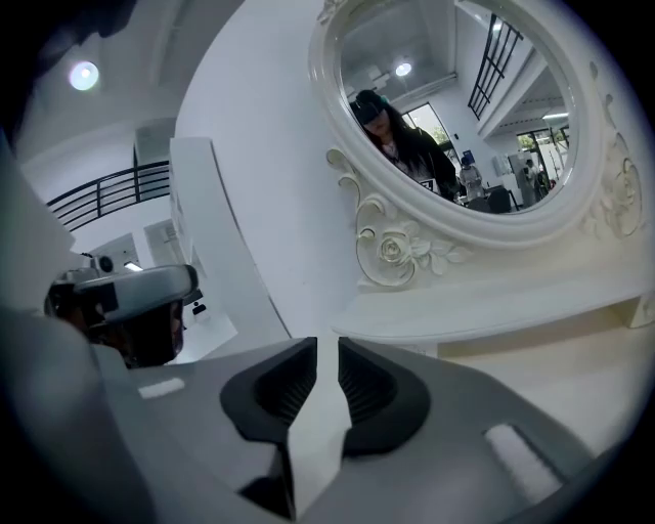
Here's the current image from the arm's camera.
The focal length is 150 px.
Question: Need the closer of pixel column 233, row 292 and pixel column 434, row 149 to the camera.
Answer: pixel column 434, row 149

Question: Pixel column 461, row 337 is how far from pixel column 288, row 259, in cm? Digits only.
Answer: 56.7

Question: Tell me the distance from the viewpoint to pixel column 461, row 337. Measure in cm. Digits only.
Answer: 14.6

Question: Depth comparison between pixel column 367, row 322 and pixel column 316, row 138: which is farther?
Answer: pixel column 316, row 138

Question: distance from camera to pixel column 249, row 347, in cm? Digits only.
Answer: 69.9

Question: Looking at this photo, what's the depth of pixel column 288, row 259, in cm? Digits only.
Answer: 60.1

Question: how far apart pixel column 249, row 347 and pixel column 316, row 138
Measure in cm. Digits only.
Answer: 93.2

